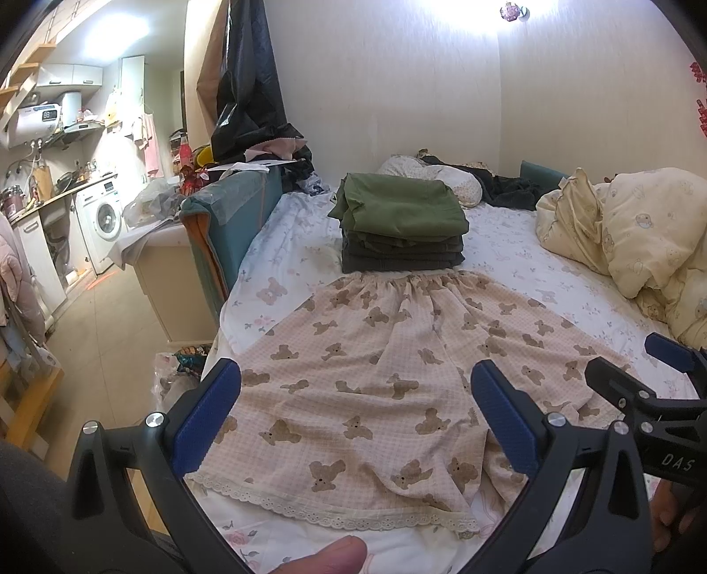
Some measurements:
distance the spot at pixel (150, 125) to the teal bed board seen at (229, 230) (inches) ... 96
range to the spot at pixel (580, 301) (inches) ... 18
